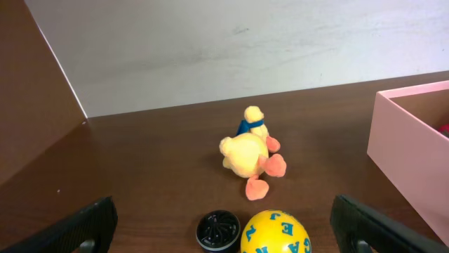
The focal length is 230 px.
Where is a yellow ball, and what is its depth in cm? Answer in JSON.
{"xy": [275, 234], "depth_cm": 20.8}
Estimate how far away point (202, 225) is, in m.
0.26
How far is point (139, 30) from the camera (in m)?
0.58
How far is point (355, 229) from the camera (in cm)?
7.9
